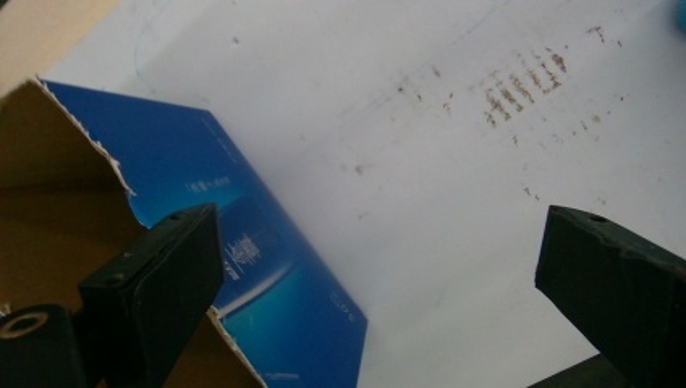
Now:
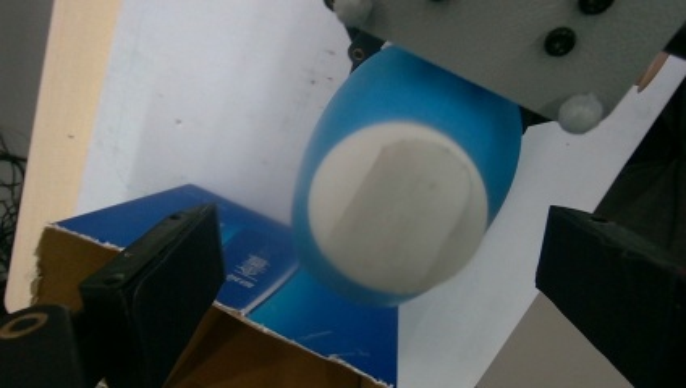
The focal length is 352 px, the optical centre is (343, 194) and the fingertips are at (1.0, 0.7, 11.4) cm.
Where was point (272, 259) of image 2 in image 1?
[265, 250]
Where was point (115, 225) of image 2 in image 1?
[112, 124]
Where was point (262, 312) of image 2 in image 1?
[239, 322]
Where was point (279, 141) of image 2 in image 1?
[329, 126]
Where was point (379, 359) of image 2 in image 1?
out of view
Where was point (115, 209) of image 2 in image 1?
[116, 101]
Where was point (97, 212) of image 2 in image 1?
[95, 93]
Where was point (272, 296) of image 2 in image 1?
[254, 301]
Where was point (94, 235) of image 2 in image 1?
[86, 125]
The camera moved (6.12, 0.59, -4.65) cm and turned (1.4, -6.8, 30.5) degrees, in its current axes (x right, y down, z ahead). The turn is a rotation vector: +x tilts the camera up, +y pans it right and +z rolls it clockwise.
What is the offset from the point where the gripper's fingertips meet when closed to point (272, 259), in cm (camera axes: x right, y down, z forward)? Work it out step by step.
In image 1: (265, 250)
Lens distortion: small
Without the rotation = (265, 250) rotated by (-1.4, 6.8, -30.5) degrees = (347, 279)
Disparity in x = 347 - 272 = 75 px
Pixels from centre = 347 - 343 = 4 px
Depth = (focal length * move right - pixels from centre * move ahead) / disparity = (352 * 6.12 - 4 * (-4.65)) / 75 = (2154.24 - (-18.6)) / 75 = 2172.84 / 75 = 29.0 cm
Right of the camera = (x - centre x) * depth / focal length = (272 - 343) * 29.0 / 352 = -5.8 cm
Down from the camera = (y - centre y) * depth / focal length = (259 - 194) * 29.0 / 352 = 5.4 cm
From the fingertips = (right, down, depth) - fingertips = (-5.8, 5.4, 29.0) - (1.0, 0.7, 11.4) = (-6.8, 4.7, 17.6) cm
Between the fingers? no
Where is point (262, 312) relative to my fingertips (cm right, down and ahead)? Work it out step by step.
In image 1: (239, 322)
Lens distortion: small
Without the rotation = (239, 322) rotated by (-1.4, 6.8, -30.5) degrees = (361, 354)
Disparity in x = 361 - 262 = 99 px
Pixels from centre = 361 - 343 = 18 px
Depth = (focal length * move right - pixels from centre * move ahead) / disparity = (352 * 6.12 - 18 * (-4.65)) / 99 = (2154.24 - (-83.7)) / 99 = 2237.94 / 99 = 22.6 cm
Right of the camera = (x - centre x) * depth / focal length = (262 - 343) * 22.6 / 352 = -5.2 cm
Down from the camera = (y - centre y) * depth / focal length = (312 - 194) * 22.6 / 352 = 7.6 cm
From the fingertips = (right, down, depth) - fingertips = (-5.2, 7.6, 22.6) - (1.0, 0.7, 11.4) = (-6.2, 6.9, 11.2) cm
Between the fingers? no
